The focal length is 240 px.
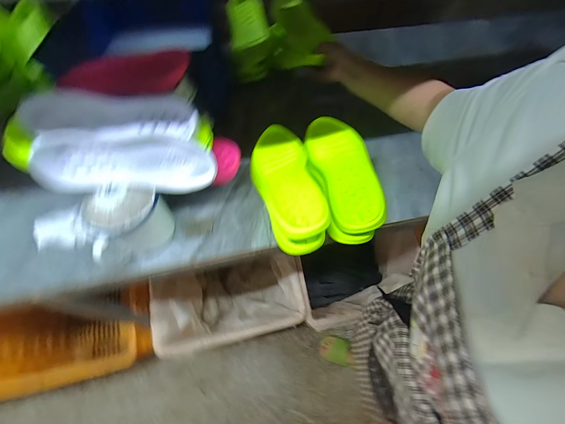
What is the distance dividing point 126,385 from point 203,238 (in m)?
1.130

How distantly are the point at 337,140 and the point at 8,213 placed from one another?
2.199 feet

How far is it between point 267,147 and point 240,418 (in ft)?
3.771

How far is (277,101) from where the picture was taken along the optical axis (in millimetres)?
658

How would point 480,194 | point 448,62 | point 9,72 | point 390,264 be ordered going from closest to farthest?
point 480,194, point 9,72, point 448,62, point 390,264

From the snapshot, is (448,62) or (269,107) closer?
(269,107)

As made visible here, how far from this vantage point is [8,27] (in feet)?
2.113

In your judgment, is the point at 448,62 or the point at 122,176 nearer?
the point at 122,176

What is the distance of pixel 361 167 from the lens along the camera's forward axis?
1.508ft

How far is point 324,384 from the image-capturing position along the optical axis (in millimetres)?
1104

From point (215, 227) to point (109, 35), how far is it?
2.938 ft

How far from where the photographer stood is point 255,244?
0.442 metres

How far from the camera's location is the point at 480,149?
0.247 meters

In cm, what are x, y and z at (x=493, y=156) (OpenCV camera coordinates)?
(19.8, -5.2, 22.8)

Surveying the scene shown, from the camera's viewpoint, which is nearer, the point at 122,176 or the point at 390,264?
the point at 122,176

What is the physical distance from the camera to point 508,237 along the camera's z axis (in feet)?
0.539

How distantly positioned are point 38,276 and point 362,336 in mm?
722

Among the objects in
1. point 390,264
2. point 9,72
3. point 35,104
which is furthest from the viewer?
point 390,264

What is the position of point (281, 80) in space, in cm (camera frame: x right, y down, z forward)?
(-0.3, -34.0, 62.7)

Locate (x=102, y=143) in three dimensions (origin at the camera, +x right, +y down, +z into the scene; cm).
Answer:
(-25.3, -9.6, 34.3)

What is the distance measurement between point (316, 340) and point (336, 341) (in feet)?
0.318

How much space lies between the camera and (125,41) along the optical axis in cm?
87.3

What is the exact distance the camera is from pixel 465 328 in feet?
0.645
